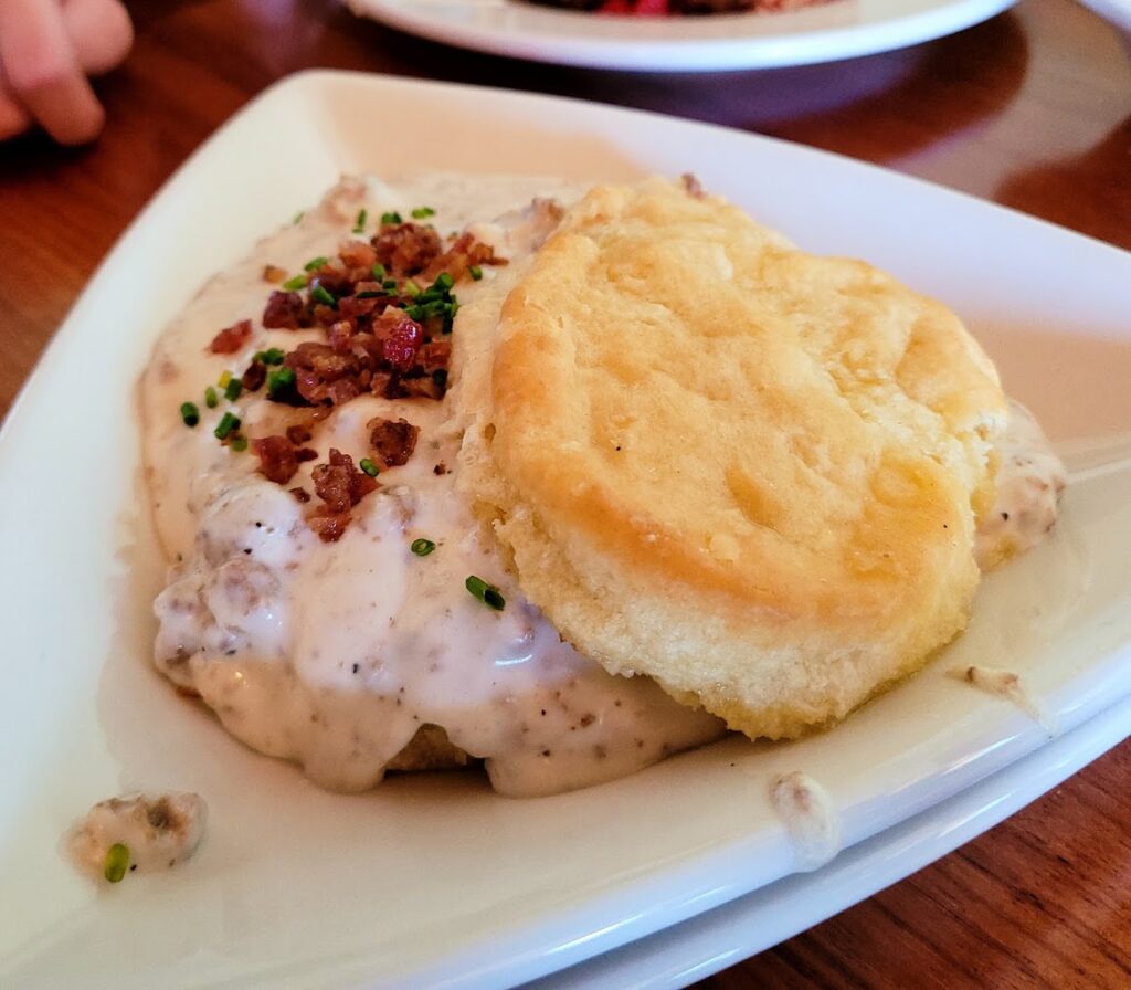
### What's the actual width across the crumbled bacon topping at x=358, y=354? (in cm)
Looks like 3.3 centimeters.

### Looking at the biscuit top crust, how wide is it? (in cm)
I'd put it at 7.3 centimeters.

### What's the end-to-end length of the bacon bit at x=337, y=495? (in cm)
It measures roughly 1.4 centimeters.

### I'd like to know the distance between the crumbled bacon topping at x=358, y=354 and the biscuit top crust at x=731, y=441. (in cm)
They're about 7.1 centimeters apart.

